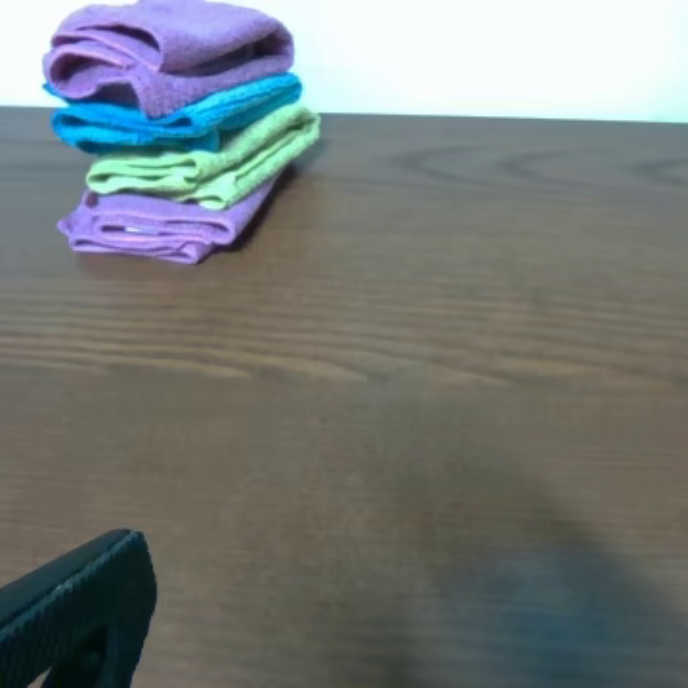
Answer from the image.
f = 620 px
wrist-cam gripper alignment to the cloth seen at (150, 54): Left 16.7 centimetres; up 6.6 centimetres.
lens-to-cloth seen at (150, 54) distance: 36.3 centimetres.
